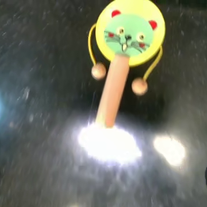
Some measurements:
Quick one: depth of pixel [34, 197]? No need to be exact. 7 inches.
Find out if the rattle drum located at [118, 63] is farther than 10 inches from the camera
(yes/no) No.
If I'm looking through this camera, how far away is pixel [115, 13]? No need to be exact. 5 inches.
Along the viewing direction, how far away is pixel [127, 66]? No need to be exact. 5 inches.
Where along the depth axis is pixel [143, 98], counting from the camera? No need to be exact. 6 inches.
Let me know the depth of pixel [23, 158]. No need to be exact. 7 inches.
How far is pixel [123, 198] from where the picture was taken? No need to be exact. 7 inches.
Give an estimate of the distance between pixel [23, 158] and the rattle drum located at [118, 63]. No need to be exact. 5 inches.
